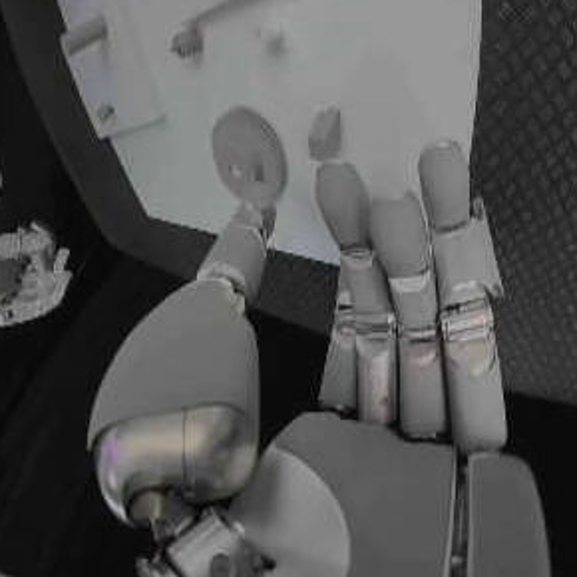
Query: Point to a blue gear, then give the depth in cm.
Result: I'd need a view that shows the blue gear, and this one doesn't.
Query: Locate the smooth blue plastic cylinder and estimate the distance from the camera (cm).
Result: I can't tell, because I don't see any smooth blue plastic cylinder.
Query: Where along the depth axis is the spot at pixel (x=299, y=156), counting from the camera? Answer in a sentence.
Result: It's 17.1 cm away.
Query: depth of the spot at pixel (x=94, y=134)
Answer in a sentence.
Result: It's 31.4 cm away.
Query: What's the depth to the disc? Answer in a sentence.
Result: I'd estimate 17.3 cm.
